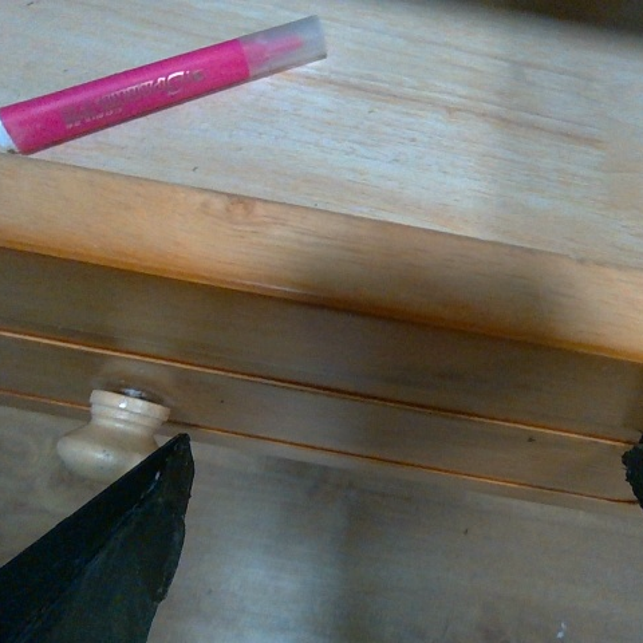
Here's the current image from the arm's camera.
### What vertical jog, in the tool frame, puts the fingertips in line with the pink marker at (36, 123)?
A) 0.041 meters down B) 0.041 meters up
B

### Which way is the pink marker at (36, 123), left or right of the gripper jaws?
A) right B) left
B

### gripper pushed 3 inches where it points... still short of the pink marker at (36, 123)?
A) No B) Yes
B

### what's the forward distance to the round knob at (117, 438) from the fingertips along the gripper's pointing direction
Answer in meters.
0.008 meters.

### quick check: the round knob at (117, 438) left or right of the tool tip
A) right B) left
B

